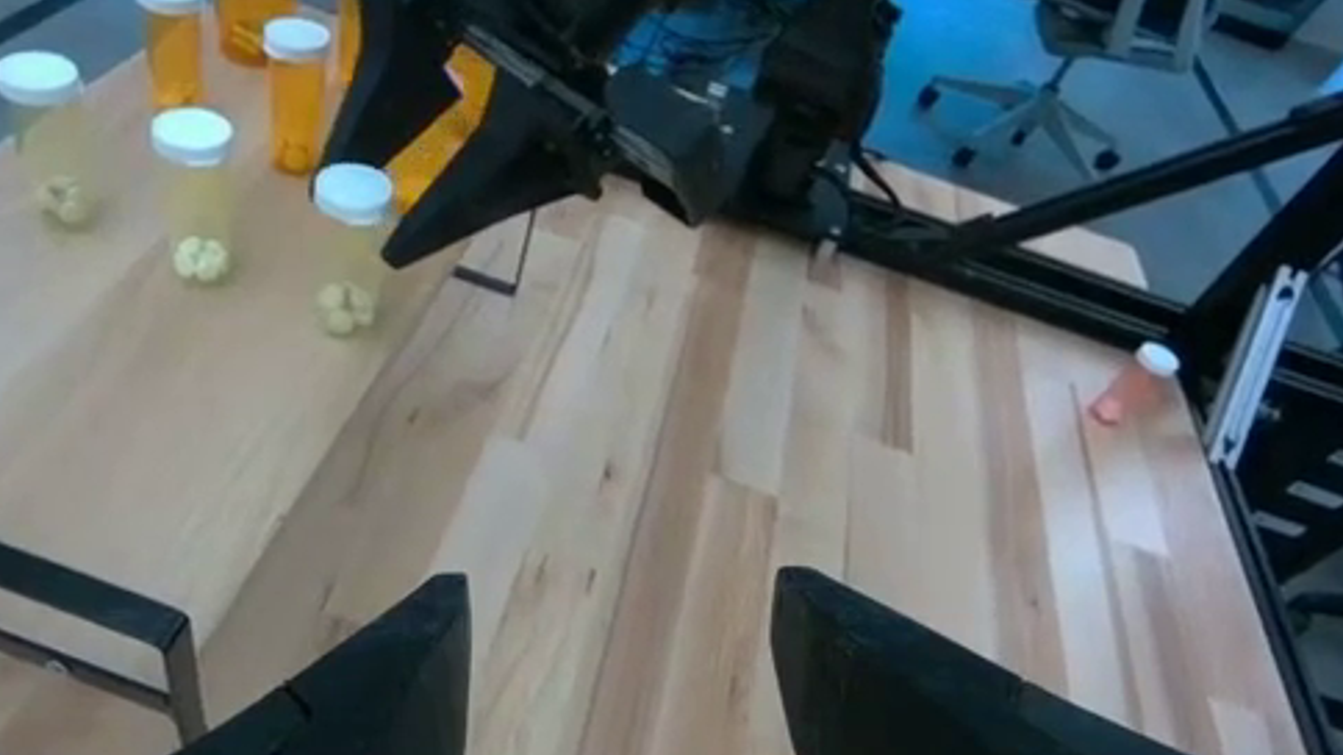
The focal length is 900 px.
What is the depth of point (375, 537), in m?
0.47
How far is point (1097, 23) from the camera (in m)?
2.64
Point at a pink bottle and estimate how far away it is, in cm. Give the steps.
Pixel: (1130, 395)
Edges: (1108, 422), (1170, 348)
Size in pixels = sqrt((1170 - 1108)^2 + (422 - 348)^2) = 97 px
Actual size: about 6.5 cm
Depth = focal length * actual size / size in pixels = 900 * 6.5 / 97 = 60.3 cm
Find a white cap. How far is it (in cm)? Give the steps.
Pixel: (353, 187)
Edges: (314, 194), (392, 194)
Size in pixels = 392 - 314 = 78 px
Actual size: about 2.6 cm
Depth = focal length * actual size / size in pixels = 900 * 2.6 / 78 = 30.0 cm
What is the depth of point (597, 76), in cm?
29.4
